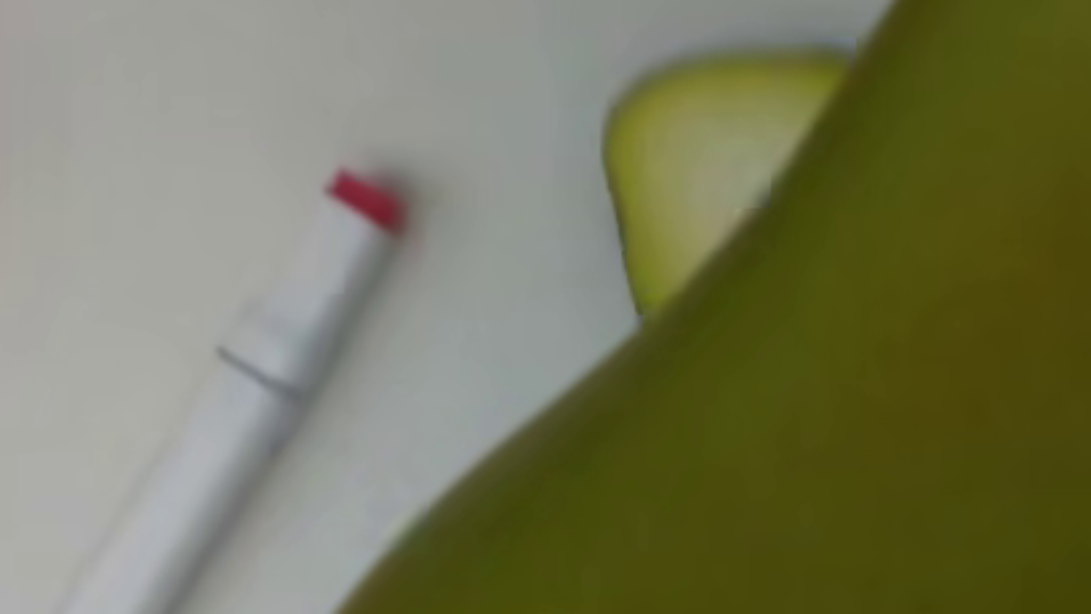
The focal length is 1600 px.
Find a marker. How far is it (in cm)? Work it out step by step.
Pixel: (276, 356)
Edge pixels: (113, 533), (190, 581)
Span in the image = √((190 - 113)² + (581 - 533)²) = 91 px
Real span ≈ 1.6 cm
Distance from the camera = focal length · real span / span in the image = 1600 · 1.6 / 91 = 28.1 cm
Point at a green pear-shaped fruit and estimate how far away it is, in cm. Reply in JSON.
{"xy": [702, 137], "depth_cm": 25.8}
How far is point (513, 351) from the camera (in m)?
0.288
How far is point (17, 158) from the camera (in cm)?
28.7
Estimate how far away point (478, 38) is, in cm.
28.9
